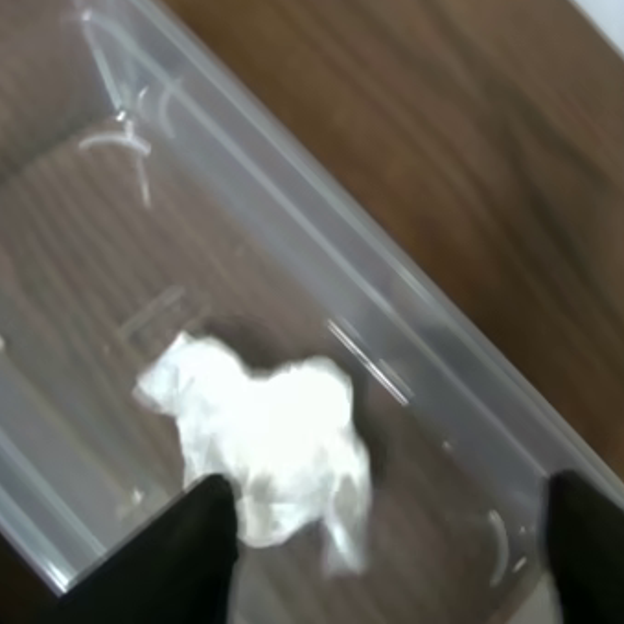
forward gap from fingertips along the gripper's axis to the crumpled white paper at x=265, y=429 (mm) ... 127
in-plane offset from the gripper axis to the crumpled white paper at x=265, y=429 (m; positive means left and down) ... [0.051, 0.087]
